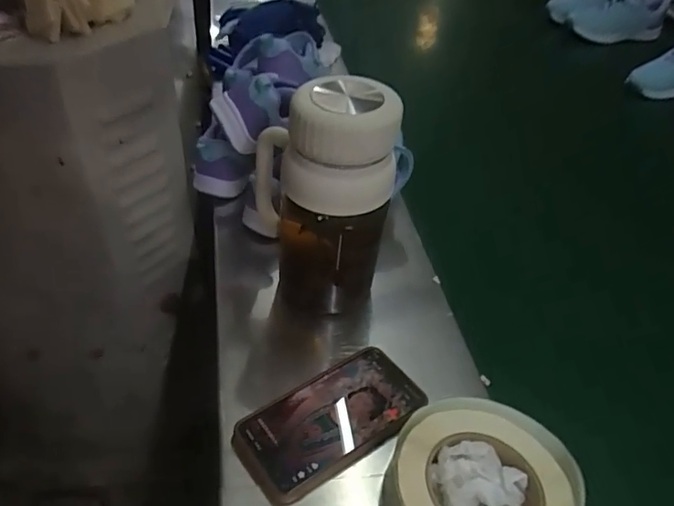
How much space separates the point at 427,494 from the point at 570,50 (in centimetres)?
109.2

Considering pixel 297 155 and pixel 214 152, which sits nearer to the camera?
pixel 297 155

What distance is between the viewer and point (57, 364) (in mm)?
795

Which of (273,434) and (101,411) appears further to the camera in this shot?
(101,411)

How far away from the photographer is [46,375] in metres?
0.809

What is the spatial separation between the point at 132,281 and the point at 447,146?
0.633 meters

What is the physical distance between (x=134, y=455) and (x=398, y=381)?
2.649 feet

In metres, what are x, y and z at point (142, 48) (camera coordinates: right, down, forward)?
(-0.219, -0.225, 0.564)

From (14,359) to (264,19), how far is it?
73.0 centimetres

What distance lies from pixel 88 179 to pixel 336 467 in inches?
17.09

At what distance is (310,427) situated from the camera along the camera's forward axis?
1.342 feet

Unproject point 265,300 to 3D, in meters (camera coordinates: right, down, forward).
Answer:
(-0.089, 0.059, 0.601)

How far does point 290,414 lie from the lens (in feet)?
1.365

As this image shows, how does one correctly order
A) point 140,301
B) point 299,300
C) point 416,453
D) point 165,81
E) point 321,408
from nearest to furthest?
1. point 416,453
2. point 321,408
3. point 299,300
4. point 165,81
5. point 140,301

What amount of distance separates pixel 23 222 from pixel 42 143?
13.6cm

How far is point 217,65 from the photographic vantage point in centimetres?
89.6

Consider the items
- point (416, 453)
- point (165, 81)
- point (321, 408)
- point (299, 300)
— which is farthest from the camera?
point (165, 81)

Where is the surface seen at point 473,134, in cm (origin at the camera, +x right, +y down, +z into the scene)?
(24.5, -21.5, 101.8)

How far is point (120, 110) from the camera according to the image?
0.585m

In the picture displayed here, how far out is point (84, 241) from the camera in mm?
651

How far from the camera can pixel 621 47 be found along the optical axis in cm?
116.9

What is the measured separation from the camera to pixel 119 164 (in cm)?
60.3

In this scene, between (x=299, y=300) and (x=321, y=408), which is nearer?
(x=321, y=408)
